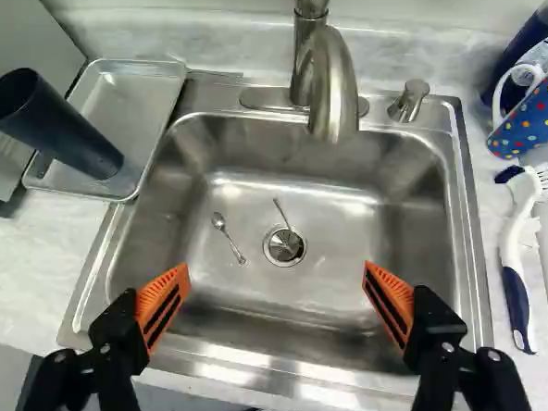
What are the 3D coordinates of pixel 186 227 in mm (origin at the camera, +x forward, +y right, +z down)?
(526, -209, 53)

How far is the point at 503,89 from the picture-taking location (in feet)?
1.191

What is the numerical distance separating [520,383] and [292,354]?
280 mm

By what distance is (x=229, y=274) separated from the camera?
512 millimetres

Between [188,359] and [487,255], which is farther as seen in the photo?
[487,255]

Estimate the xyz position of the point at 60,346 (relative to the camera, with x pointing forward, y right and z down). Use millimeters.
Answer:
(324, -333, 220)

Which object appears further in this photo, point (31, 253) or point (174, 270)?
point (31, 253)

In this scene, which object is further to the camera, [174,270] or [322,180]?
[322,180]

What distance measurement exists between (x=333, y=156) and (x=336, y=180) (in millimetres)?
80

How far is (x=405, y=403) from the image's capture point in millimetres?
278

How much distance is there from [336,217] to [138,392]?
1295 millimetres

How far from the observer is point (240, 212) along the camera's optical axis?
0.563 meters

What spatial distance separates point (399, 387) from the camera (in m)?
0.284

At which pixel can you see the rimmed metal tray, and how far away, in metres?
(131, 97), 0.493 metres

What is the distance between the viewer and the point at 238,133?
0.500 metres

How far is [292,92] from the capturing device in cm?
42.9

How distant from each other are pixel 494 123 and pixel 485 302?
30.4 cm

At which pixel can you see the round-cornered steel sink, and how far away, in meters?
[344, 222], 0.542 meters

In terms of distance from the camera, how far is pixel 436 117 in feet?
1.442
